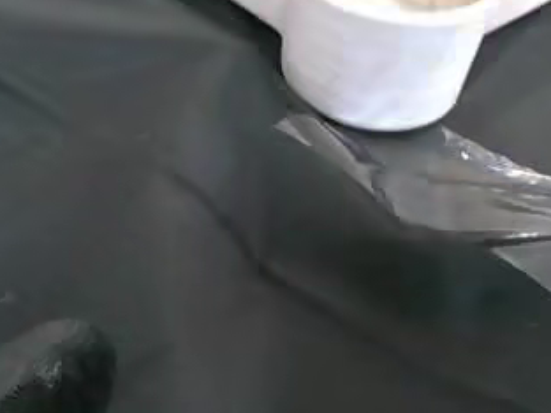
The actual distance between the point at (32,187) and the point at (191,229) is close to 0.037 metres.
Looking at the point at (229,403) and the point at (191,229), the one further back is the point at (191,229).
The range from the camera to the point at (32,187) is 0.163 metres.
